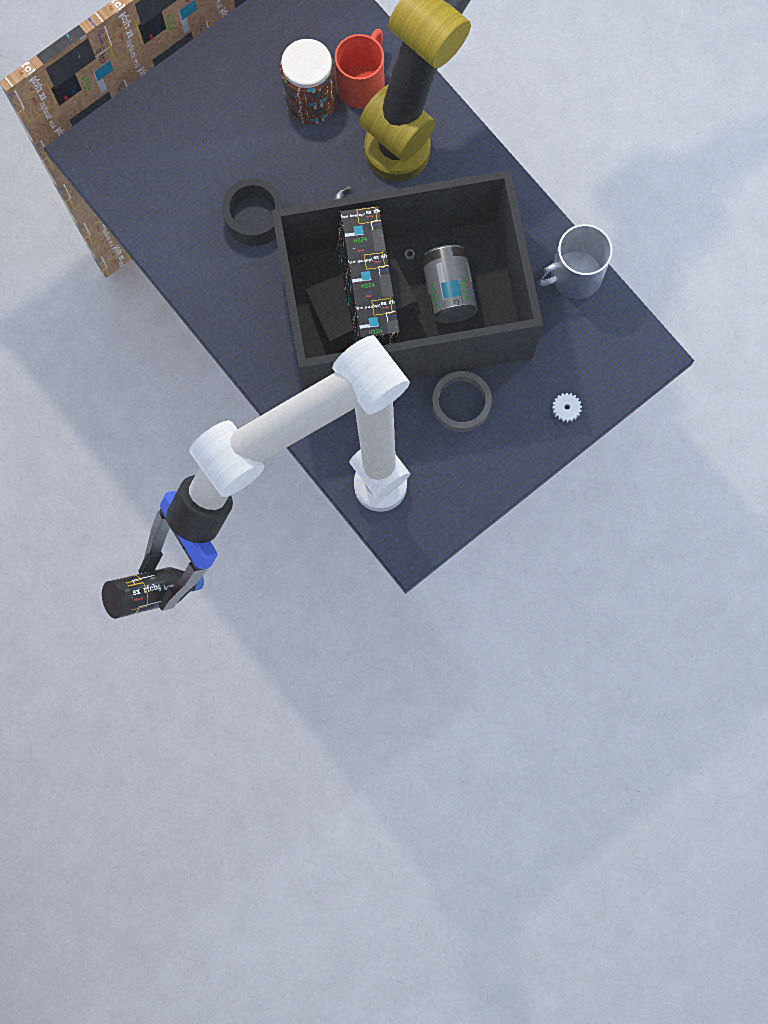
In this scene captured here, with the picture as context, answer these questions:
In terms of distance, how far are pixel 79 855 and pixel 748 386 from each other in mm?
1638

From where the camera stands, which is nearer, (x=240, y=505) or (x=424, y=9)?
(x=424, y=9)

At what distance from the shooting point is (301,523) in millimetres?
3015

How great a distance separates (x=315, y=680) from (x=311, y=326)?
80.5cm

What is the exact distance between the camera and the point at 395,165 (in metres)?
2.48

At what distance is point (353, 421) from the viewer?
2.43m

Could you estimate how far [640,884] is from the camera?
286.6cm

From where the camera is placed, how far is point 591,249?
96.84 inches

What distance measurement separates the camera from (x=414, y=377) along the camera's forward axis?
2434 mm

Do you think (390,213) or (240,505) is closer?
(390,213)

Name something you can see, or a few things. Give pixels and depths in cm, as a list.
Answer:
- mug (360, 68): 255.4 cm
- bottle (141, 591): 198.0 cm

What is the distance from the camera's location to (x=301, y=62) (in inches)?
94.85

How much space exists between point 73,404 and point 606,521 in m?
1.12

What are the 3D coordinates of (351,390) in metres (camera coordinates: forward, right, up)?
(1.778, -0.039, 0.145)

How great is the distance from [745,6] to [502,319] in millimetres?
1251

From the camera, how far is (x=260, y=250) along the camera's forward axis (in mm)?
2493

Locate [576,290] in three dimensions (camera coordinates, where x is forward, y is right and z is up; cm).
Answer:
(243.3, 31.4, 36.2)

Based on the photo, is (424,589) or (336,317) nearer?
(336,317)
